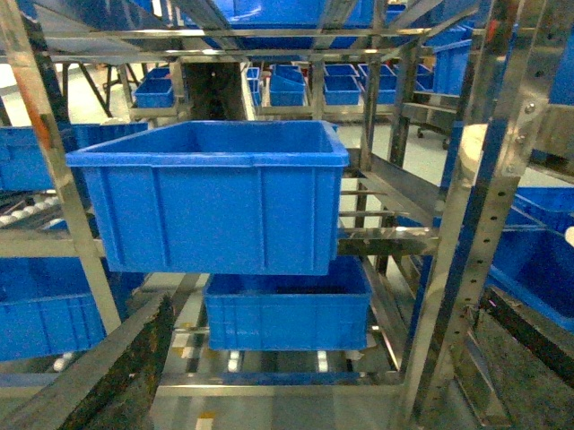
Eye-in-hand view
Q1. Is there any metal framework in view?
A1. Yes, there are metal posts and rails.

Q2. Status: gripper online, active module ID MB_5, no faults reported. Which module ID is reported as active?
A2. MB_5

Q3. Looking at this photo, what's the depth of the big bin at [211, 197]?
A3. The depth is 0.458 m.

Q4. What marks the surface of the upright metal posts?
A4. a row of round holes

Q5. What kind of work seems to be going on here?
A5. storing or moving bins on racks

